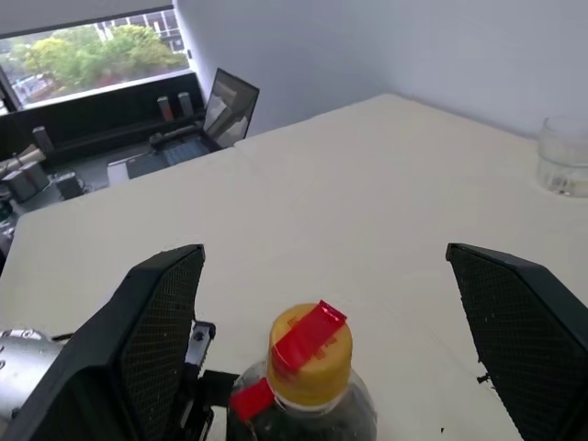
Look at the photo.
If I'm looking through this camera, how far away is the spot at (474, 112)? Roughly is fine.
0.62 metres
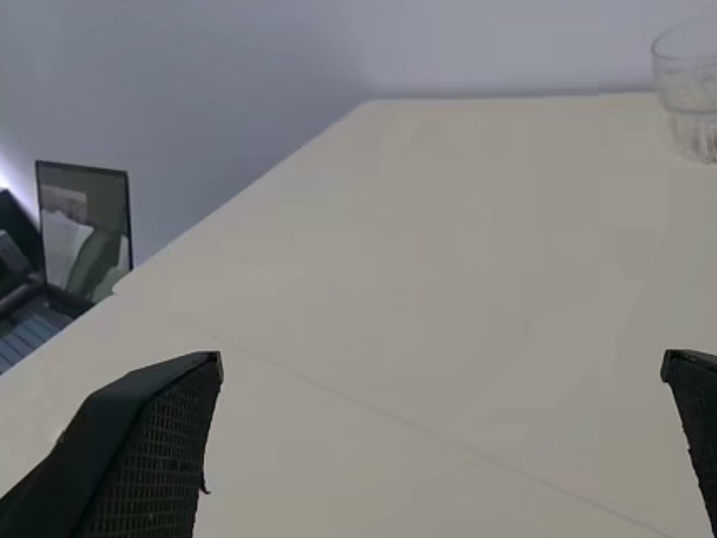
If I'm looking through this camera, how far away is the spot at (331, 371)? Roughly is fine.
0.40 metres
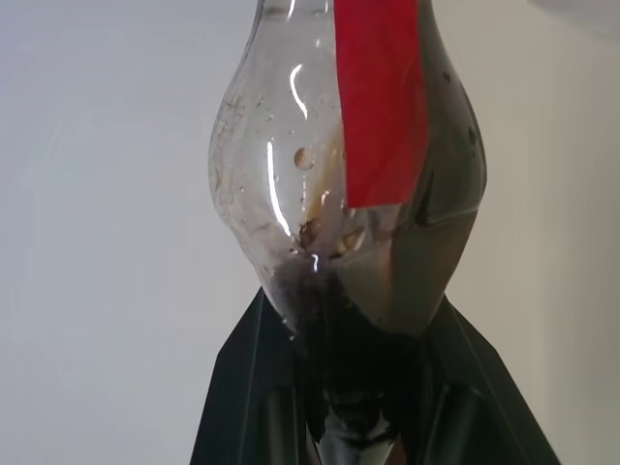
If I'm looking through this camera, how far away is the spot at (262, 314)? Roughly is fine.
0.07 metres
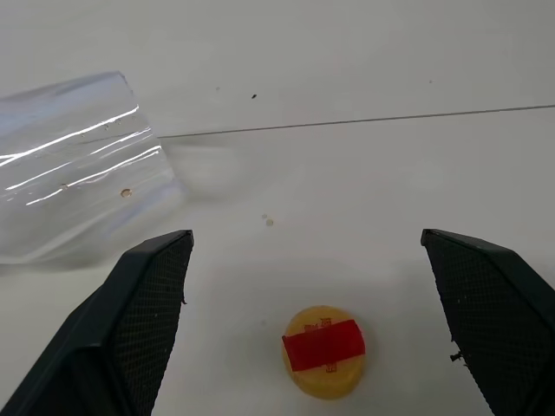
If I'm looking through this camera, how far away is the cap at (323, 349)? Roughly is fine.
0.11 metres
